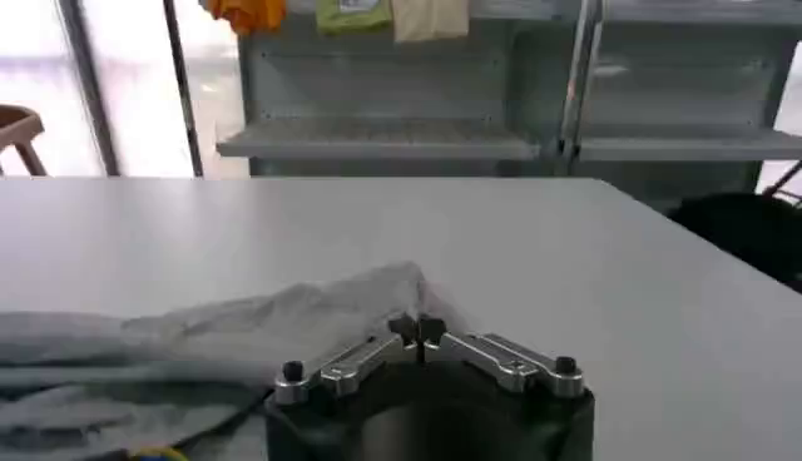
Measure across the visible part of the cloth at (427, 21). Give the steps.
Physical size ≈ 18.7 cm
Edges: (394, 21), (468, 21)
Size in pixels = 468 - 394 = 74 px
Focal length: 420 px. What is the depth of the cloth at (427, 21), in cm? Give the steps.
Distance from the camera = focal length * physical size / size in pixels = 420 * 18.7 / 74 = 106.1 cm
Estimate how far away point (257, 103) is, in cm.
146.3
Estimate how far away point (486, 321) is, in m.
0.303
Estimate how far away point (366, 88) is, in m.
1.449
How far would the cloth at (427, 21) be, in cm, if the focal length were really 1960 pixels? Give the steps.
Distance from the camera = focal length * physical size / size in pixels = 1960 * 18.7 / 74 = 495.3 cm
